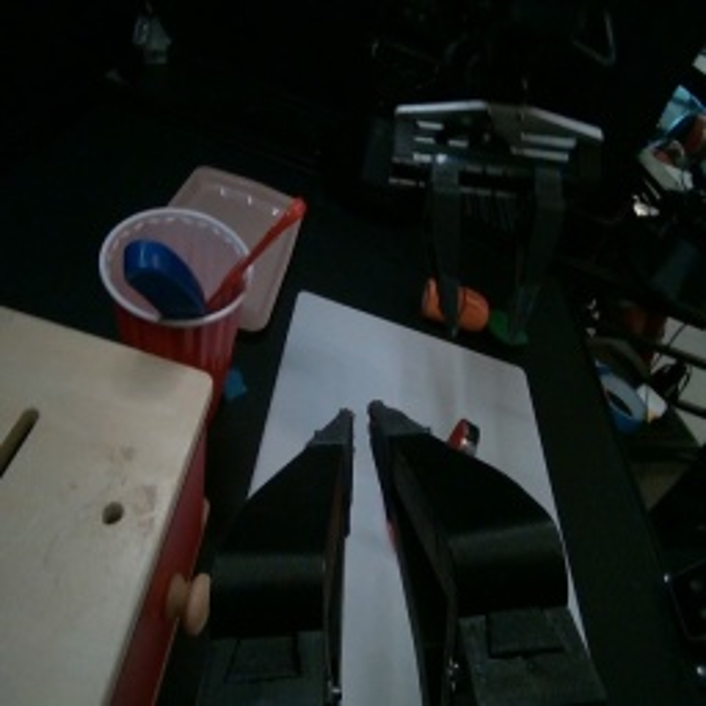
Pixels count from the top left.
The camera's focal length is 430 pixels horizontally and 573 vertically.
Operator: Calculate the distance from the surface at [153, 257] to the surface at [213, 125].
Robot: approx. 46.3 centimetres
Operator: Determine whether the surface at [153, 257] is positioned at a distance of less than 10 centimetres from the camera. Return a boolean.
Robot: false
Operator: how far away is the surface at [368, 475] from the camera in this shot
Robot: approx. 35.2 centimetres
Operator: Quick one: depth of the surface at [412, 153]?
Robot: approx. 27.6 centimetres
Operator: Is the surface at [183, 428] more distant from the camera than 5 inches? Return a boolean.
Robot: true
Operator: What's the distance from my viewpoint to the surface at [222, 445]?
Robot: approx. 33.7 centimetres
